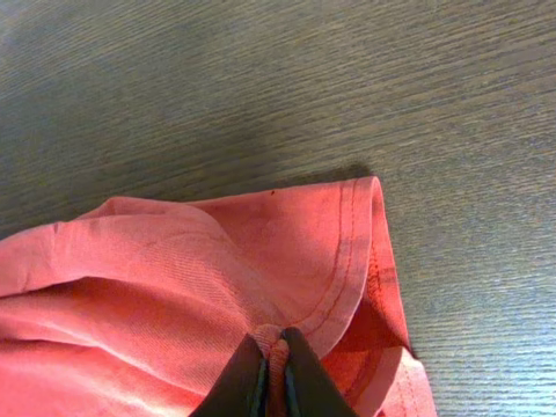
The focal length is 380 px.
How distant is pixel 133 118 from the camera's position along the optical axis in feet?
0.773

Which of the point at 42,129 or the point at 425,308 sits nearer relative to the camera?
the point at 425,308

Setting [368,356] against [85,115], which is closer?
[368,356]

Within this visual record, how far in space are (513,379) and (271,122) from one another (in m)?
0.169

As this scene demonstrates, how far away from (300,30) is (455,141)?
3.92 inches

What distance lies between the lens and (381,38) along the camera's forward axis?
0.619 feet

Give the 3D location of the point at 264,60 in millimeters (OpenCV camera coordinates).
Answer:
(-7, -82, 208)

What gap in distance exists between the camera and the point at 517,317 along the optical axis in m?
0.168

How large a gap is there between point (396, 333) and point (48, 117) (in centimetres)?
26.2

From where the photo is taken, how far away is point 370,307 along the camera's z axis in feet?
0.574

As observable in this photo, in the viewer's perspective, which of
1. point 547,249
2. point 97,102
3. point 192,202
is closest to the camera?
point 547,249

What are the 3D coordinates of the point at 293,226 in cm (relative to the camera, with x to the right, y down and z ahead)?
(0.8, 0.9, 18.4)

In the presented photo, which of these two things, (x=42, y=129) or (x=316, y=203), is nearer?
(x=316, y=203)

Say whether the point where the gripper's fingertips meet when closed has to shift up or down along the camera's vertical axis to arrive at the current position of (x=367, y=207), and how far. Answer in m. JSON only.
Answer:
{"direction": "up", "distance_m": 0.035}

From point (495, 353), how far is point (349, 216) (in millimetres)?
91

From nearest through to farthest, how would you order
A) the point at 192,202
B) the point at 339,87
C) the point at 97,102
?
the point at 339,87, the point at 192,202, the point at 97,102

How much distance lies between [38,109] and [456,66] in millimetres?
268

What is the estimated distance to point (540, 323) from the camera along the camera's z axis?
0.165m

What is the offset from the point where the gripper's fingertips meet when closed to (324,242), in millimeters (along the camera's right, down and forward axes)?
(23, -19, 81)

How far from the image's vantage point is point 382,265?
0.178 m

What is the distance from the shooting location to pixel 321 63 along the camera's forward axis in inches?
7.80

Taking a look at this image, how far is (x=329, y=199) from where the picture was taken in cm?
17.9

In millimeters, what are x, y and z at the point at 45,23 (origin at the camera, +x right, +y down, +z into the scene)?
(-165, -131, 262)

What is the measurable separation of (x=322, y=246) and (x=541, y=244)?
0.096m

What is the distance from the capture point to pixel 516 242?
0.169m

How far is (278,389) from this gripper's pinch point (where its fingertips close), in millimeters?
19

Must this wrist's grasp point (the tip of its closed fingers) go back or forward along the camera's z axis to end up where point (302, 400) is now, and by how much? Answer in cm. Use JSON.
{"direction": "back", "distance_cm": 3.6}
